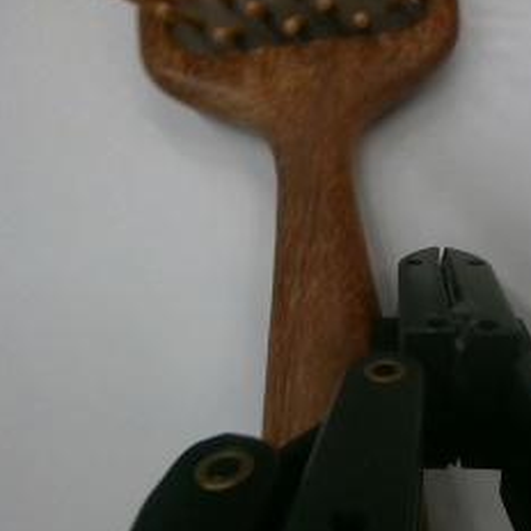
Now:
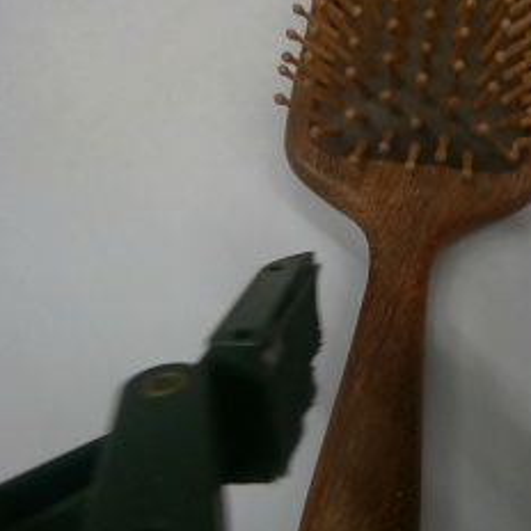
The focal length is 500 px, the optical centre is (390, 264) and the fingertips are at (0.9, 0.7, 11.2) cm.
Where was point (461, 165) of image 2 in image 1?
[355, 32]
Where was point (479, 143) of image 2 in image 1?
out of view
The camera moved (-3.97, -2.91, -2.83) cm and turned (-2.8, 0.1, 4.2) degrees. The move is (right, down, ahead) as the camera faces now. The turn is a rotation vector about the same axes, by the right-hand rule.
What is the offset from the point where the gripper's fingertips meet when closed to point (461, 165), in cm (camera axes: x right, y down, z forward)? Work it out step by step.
Match in image 1: (355, 32)
Lens distortion: small
Without the rotation = (355, 32) rotated by (2.8, -0.1, -4.2) degrees = (335, 5)
Disparity in y = 5 - 165 = -160 px
Pixels from centre = 5 - 264 = -259 px
Depth = (focal length * move down - pixels from centre * move ahead) / disparity = (500 * (-2.91) - (-259) * (-2.83)) / (-160) = (-1455 - 732.97) / (-160) = -2187.97 / (-160) = 13.7 cm
Right of the camera = (x - centre x) * depth / focal length = (461 - 390) * 13.7 / 500 = 1.9 cm
Down from the camera = (y - centre y) * depth / focal length = (165 - 264) * 13.7 / 500 = -2.7 cm
Offset = (right, down, depth) - fingertips = (1.9, -2.7, 13.7) - (0.9, 0.7, 11.2) = (1.0, -3.4, 2.5) cm
Is that point where the fingertips would close? no
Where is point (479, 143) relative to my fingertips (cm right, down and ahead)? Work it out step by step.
Match in image 1: out of view, so can't triangulate
Estimated depth ≈ 14.0 cm
Right of the camera = (x - centre x) * depth / focal length = (479 - 390) * 14.0 / 500 = 2.5 cm
Down from the camera = (y - centre y) * depth / focal length = (143 - 264) * 14.0 / 500 = -3.4 cm
Offset = (right, down, depth) - fingertips = (2.5, -3.4, 14.0) - (0.9, 0.7, 11.2) = (1.6, -4.1, 2.8) cm
Is that point where the fingertips would close? no
